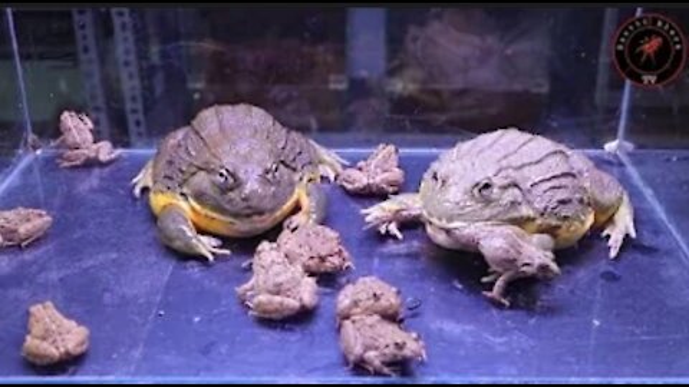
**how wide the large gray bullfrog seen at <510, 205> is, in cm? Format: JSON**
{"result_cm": 12.3}

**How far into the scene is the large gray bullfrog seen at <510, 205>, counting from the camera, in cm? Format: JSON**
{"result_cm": 88.1}

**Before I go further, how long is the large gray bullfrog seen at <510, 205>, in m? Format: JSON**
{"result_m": 0.183}

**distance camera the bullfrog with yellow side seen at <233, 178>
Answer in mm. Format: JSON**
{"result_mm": 918}

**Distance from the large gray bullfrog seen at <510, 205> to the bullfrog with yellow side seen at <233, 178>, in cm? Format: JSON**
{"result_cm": 19.7}

